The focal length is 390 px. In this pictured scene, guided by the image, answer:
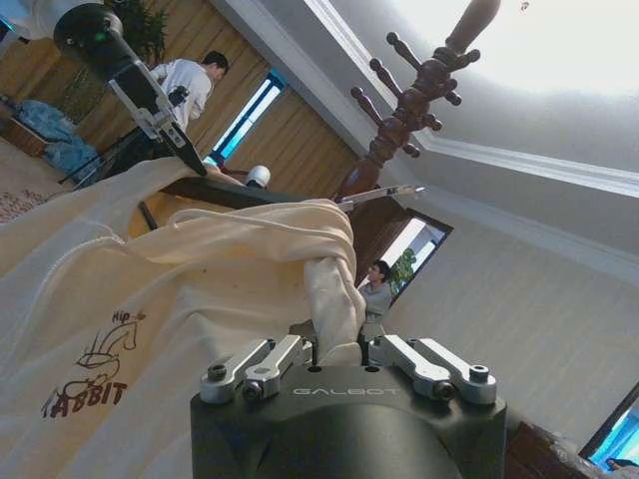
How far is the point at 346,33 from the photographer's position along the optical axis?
341.1cm

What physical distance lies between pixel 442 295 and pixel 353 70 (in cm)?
258.2

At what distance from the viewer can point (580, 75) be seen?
84.50 inches

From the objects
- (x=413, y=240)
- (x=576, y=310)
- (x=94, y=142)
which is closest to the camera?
(x=576, y=310)

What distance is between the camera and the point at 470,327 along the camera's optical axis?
3951 mm

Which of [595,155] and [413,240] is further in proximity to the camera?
[413,240]

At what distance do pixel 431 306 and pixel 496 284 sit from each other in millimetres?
750

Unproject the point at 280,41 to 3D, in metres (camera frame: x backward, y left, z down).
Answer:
(-4.068, 0.355, -2.109)

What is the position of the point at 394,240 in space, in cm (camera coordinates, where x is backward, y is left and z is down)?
(-544.8, -112.5, -2.0)

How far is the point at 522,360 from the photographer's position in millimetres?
3428

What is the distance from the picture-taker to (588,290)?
11.020 feet

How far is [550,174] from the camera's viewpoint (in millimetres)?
3038

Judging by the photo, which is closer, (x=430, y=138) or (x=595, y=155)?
(x=595, y=155)

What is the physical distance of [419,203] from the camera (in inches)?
211.75

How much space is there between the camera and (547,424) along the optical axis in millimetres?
3048

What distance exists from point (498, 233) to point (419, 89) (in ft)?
12.38

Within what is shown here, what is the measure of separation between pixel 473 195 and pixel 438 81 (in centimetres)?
385.2
